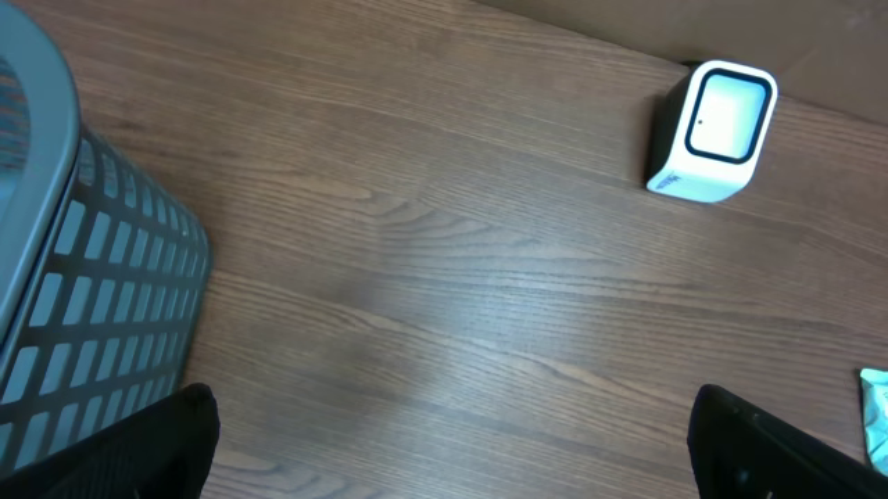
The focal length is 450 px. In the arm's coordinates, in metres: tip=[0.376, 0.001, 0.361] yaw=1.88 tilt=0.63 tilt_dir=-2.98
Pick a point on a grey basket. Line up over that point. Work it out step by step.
Grey basket: pixel (106, 258)
Where the gripper would land: (405, 345)
Offset right in the picture ~ -0.176 m
Offset up in the picture ~ 0.053 m
Picture right, in the arm's axes = (cos(yaw), sin(yaw)) = (cos(1.88), sin(1.88)) = (-0.304, 0.953)
Picture up, in the arm's axes = (-sin(yaw), cos(yaw)) = (-0.953, -0.304)
Move = offset right * picture right + offset up * picture up = -0.176 * (-0.304, 0.953) + 0.053 * (-0.953, -0.304) = (0.003, -0.184) m
New position = tip + move = (0.376, 0.001) + (0.003, -0.184) = (0.379, -0.183) m
Distance to move = sqrt(0.003**2 + (-0.184)**2) = 0.184 m
Already lined up (within 0.02 m)? 0.184 >= 0.02, so no
